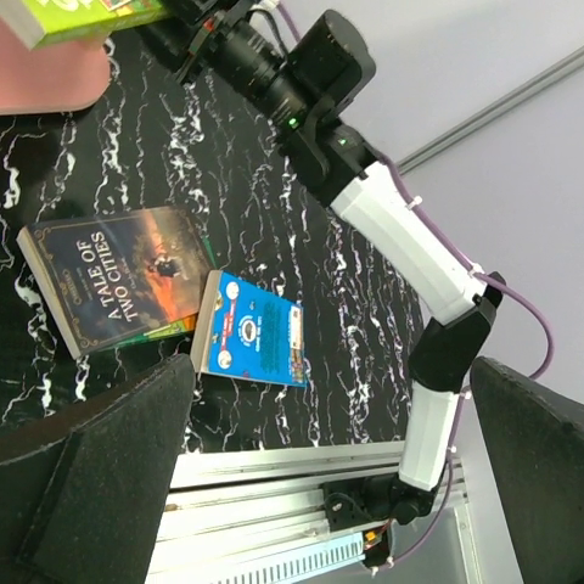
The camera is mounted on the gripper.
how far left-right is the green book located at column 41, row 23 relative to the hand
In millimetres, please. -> 194 millimetres to the left
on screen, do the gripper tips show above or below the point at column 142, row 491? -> above
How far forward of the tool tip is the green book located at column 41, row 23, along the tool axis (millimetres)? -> approx. 247 millimetres
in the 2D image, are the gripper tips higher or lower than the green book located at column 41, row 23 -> lower
